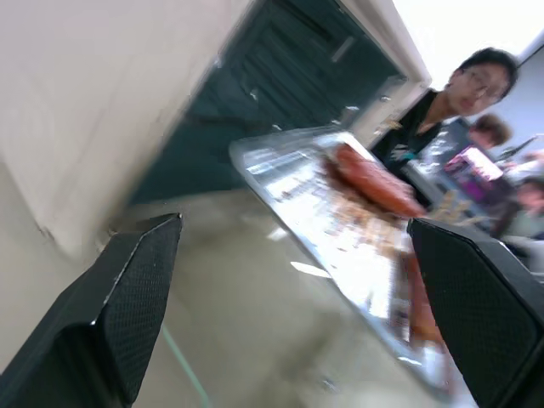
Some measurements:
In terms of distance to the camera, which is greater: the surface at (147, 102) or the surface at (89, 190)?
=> surface at (89, 190)
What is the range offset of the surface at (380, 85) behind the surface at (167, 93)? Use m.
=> 0.267
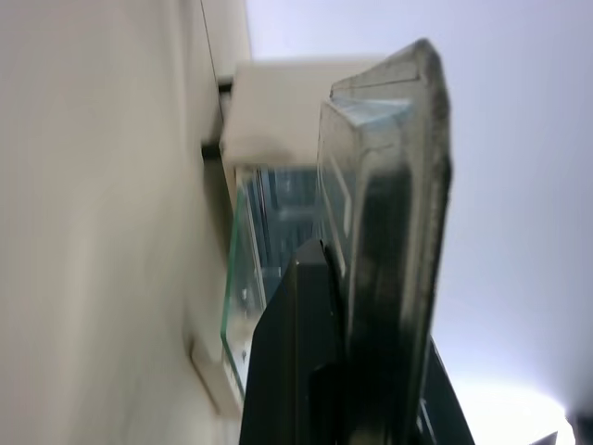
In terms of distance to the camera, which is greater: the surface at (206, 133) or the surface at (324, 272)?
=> surface at (206, 133)
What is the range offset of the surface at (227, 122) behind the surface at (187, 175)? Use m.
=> 0.066
